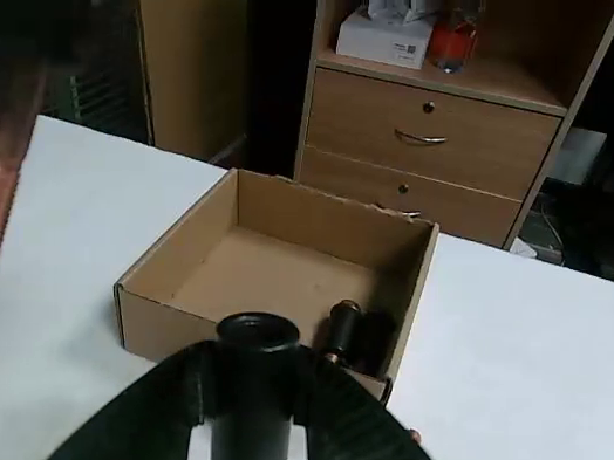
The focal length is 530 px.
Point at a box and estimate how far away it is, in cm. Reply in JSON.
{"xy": [391, 41], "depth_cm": 105.2}
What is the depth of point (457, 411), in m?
0.30
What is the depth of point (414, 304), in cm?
28.9
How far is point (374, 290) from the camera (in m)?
0.38
